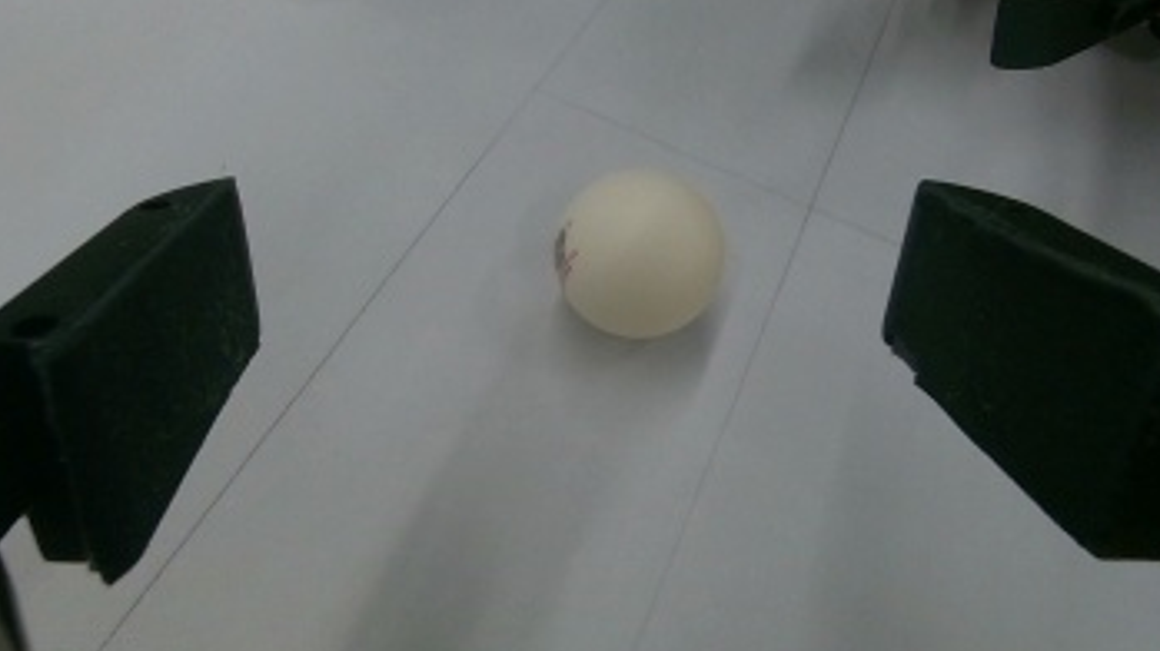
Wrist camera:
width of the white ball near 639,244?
4 centimeters
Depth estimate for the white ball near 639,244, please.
16 centimeters
